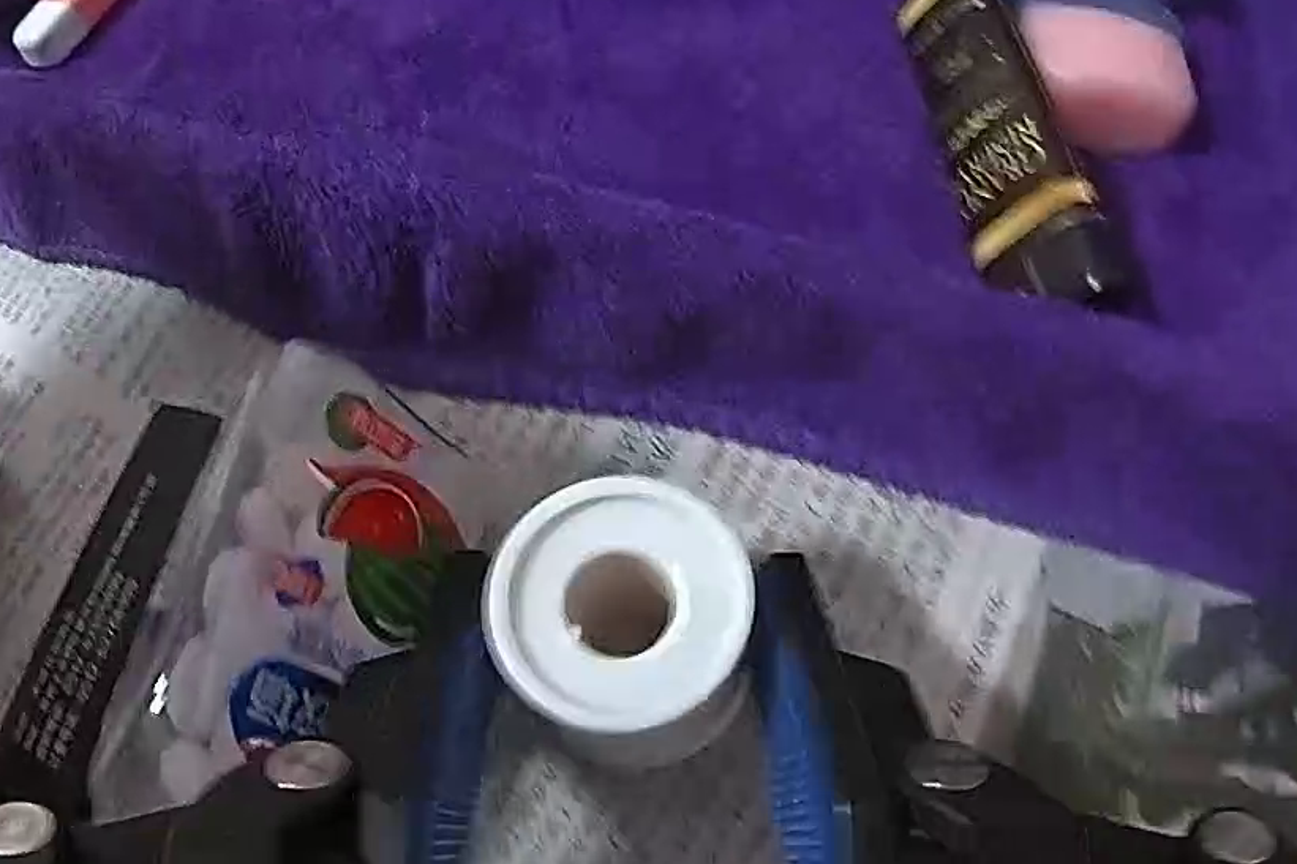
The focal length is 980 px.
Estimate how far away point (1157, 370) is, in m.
0.100
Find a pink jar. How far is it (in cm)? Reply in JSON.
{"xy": [1106, 67], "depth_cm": 14.9}
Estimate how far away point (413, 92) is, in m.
0.185
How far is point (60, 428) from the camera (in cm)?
15.6
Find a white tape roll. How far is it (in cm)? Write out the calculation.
Location: (620, 619)
Edges: (484, 622), (751, 622)
Apparent size = 751 - 484 = 267 px
Physical size: about 2.8 cm
Depth = focal length * physical size / apparent size = 980 * 2.8 / 267 = 10.3 cm
